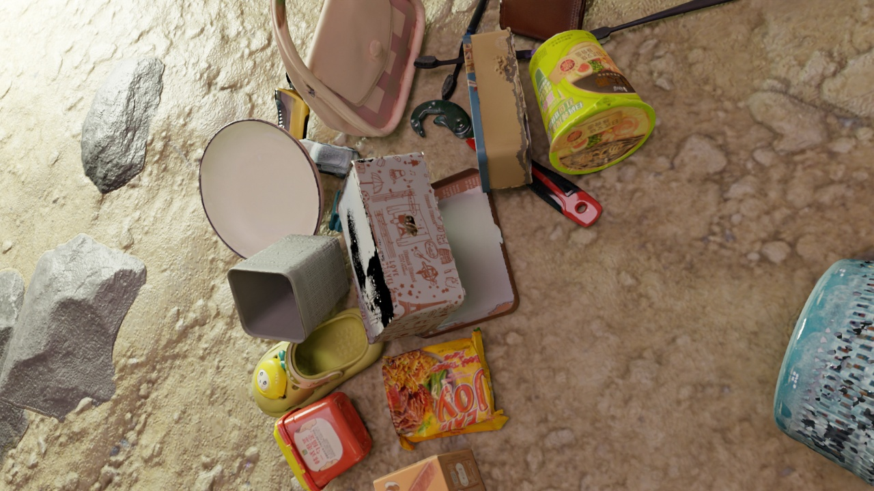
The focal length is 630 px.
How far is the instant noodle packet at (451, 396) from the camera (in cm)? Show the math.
Endpoints: (388, 406), (490, 375)
Actual size ≈ 11.7 cm
Size in pixels = √((490 - 388)² + (406 - 375)²) = 107 px
Distance from the camera = focal length · actual size / size in pixels = 630 · 11.7 / 107 = 68.9 cm
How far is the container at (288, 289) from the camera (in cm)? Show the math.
Endpoints: (229, 284), (350, 284)
Actual size ≈ 14.3 cm
Size in pixels = 350 - 229 = 121 px
Distance from the camera = focal length · actual size / size in pixels = 630 · 14.3 / 121 = 74.5 cm
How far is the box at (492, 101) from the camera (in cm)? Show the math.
Endpoints: (487, 32), (509, 187)
Actual size ≈ 17.3 cm
Size in pixels = √((509 - 487)² + (187 - 32)²) = 157 px
Distance from the camera = focal length · actual size / size in pixels = 630 · 17.3 / 157 = 69.4 cm
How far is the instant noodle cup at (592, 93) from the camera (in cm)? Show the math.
Endpoints: (535, 50), (623, 160)
Actual size ≈ 14.9 cm
Size in pixels = √((623 - 535)² + (160 - 50)²) = 141 px
Distance from the camera = focal length · actual size / size in pixels = 630 · 14.9 / 141 = 66.6 cm
